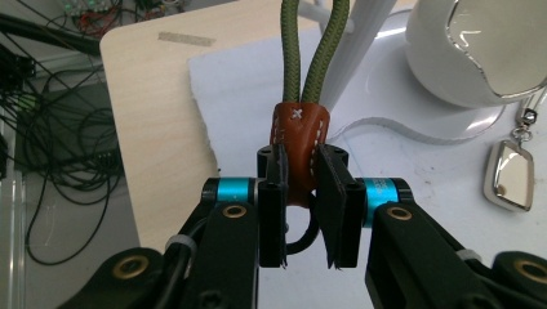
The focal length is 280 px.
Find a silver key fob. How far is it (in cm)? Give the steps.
Pixel: (510, 170)
Endpoints: (486, 173), (532, 177)
Size in the image = √((532 − 486)² + (177 − 173)²) = 46 px
Physical size ≈ 4.4 cm
Depth = focal length × physical size ÷ size in the image = 280 × 4.4 ÷ 46 = 26.8 cm
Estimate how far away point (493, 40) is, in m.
0.29
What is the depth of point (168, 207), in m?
0.27
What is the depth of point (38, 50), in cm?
102.1
